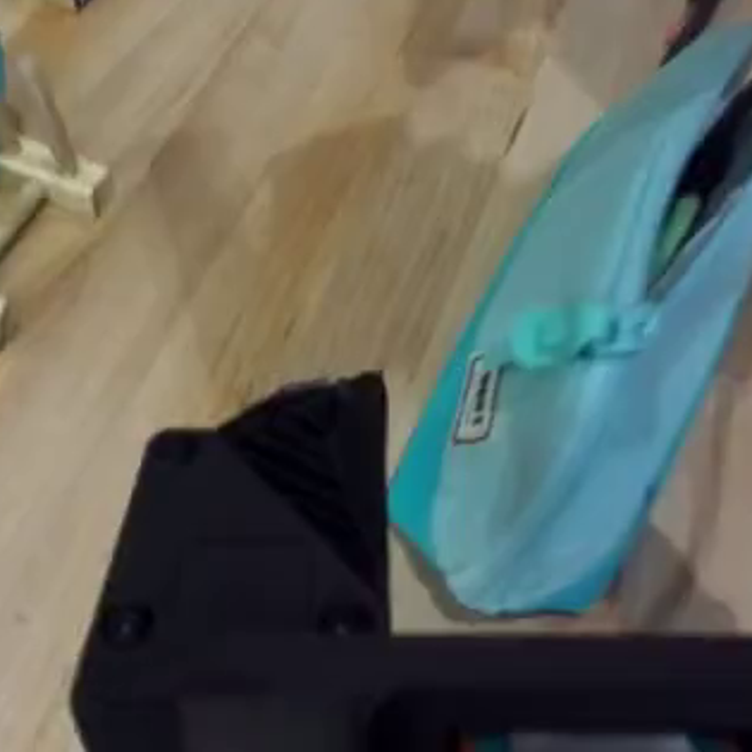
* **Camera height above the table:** 28.9cm
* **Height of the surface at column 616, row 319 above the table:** 10.1cm
